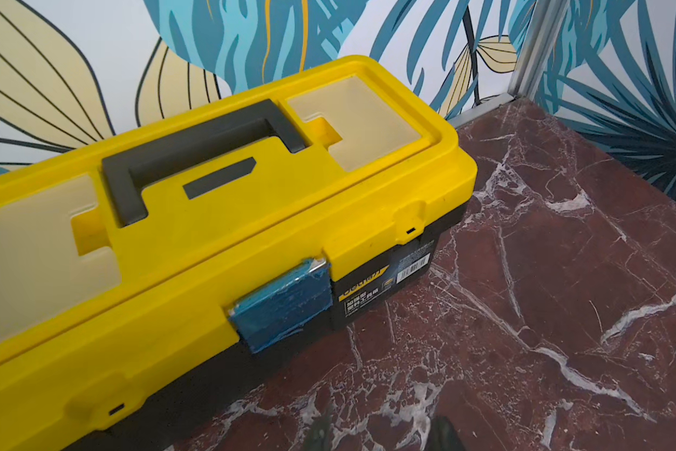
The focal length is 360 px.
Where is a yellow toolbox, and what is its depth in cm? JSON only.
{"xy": [127, 276], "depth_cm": 20.0}
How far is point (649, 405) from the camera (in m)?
0.345
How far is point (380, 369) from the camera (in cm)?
35.3
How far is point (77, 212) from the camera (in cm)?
22.4
